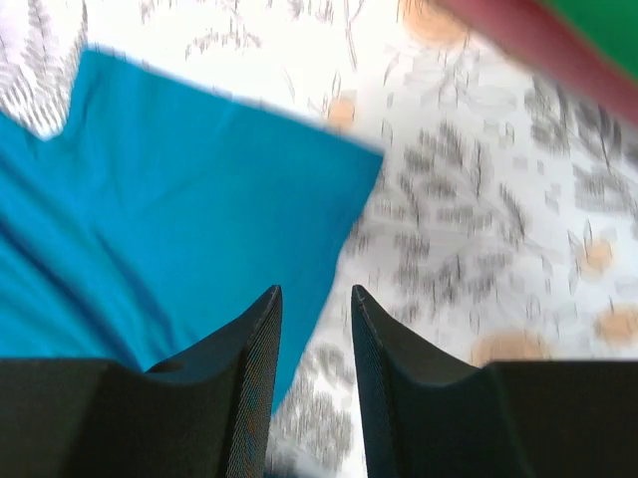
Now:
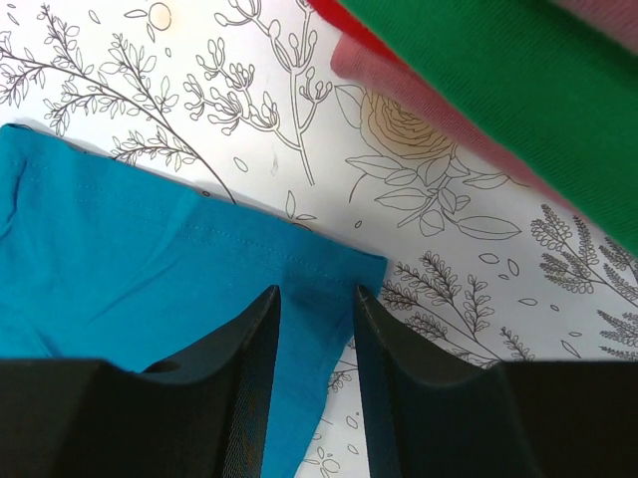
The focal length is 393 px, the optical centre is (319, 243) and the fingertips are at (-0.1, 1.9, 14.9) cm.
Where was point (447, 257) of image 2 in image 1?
[459, 123]
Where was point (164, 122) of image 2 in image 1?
[237, 11]
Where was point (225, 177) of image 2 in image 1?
[284, 60]
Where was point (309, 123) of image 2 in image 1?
[357, 14]
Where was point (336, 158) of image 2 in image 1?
[376, 44]
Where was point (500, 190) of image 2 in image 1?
[503, 64]
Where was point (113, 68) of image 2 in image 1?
out of view
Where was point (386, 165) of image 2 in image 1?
[415, 49]
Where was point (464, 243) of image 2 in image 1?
[472, 110]
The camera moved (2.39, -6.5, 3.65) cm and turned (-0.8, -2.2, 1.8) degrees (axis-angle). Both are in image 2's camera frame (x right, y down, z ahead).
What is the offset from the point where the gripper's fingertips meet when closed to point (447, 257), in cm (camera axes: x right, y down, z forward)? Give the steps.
Match in image 1: (459, 123)
Lens distortion: small
Without the rotation = (459, 123) rotated by (0.8, 2.2, -1.8) degrees = (473, 111)
Parallax in y = 111 - 257 = -146 px
Pixels from centre = 111 - 243 = -132 px
Depth = (focal length * move down - pixels from centre * move ahead) / parallax = (393 * (-6.5) - (-132) * 3.65) / (-146) = (-2554.5 - (-481.8)) / (-146) = -2072.7 / (-146) = 14.2 cm
Right of the camera = (x - centre x) * depth / focal length = (447 - 319) * 14.2 / 393 = 4.6 cm
Down from the camera = (y - centre y) * depth / focal length = (257 - 243) * 14.2 / 393 = 0.5 cm
Offset = (right, down, depth) - fingertips = (4.6, 0.5, 14.2) - (-0.1, 1.9, 14.9) = (4.7, -1.4, -0.7) cm
Would closing now pinch that exact spot? maybe
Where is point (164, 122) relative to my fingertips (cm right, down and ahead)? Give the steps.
Match in image 1: (237, 11)
Lens distortion: small
Without the rotation = (237, 11) rotated by (0.8, 2.2, -1.8) degrees = (245, 8)
Parallax in y = 8 - 122 = -114 px
Pixels from centre = 8 - 243 = -235 px
Depth = (focal length * move down - pixels from centre * move ahead) / parallax = (393 * (-6.5) - (-235) * 3.65) / (-114) = (-2554.5 - (-857.75)) / (-114) = -1696.75 / (-114) = 14.9 cm
Right of the camera = (x - centre x) * depth / focal length = (164 - 319) * 14.9 / 393 = -5.9 cm
Down from the camera = (y - centre y) * depth / focal length = (122 - 243) * 14.9 / 393 = -4.6 cm
Offset = (right, down, depth) - fingertips = (-5.9, -4.6, 14.9) - (-0.1, 1.9, 14.9) = (-5.8, -6.5, 0.0) cm
Would closing now pinch that exact spot? no
